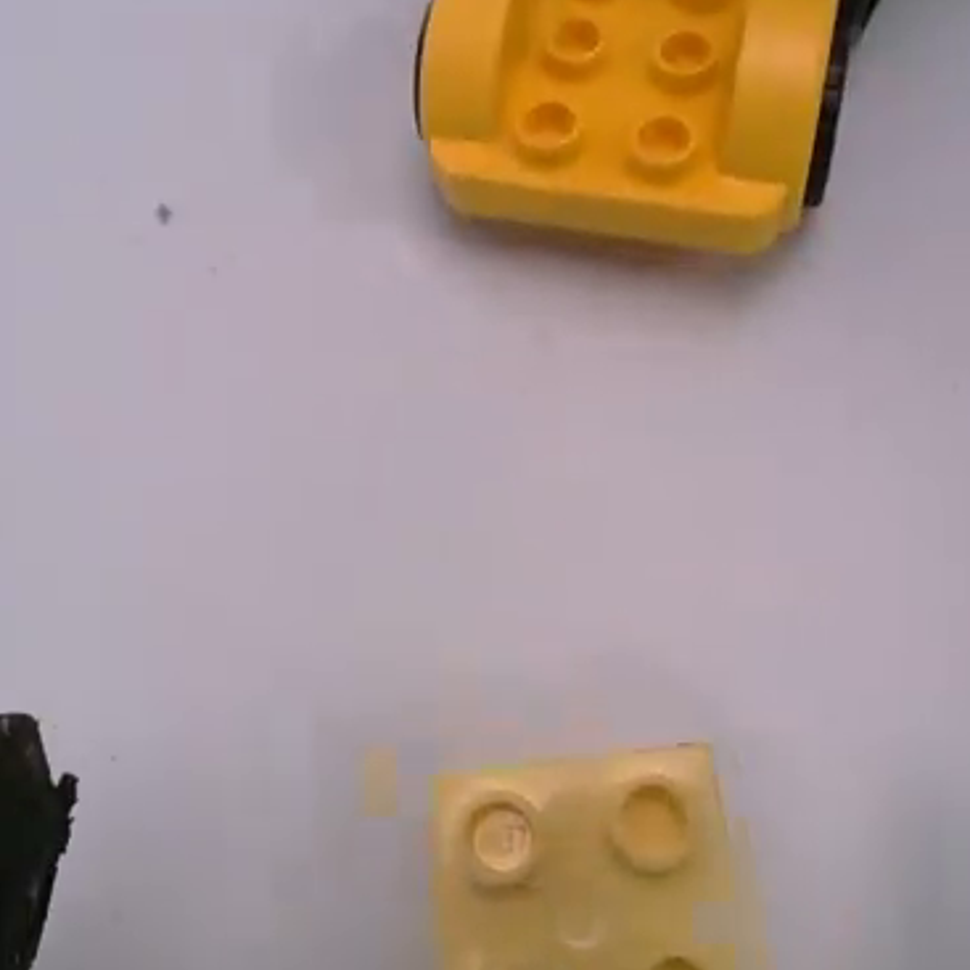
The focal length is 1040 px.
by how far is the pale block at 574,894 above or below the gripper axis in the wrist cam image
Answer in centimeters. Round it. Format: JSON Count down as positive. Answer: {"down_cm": 2}
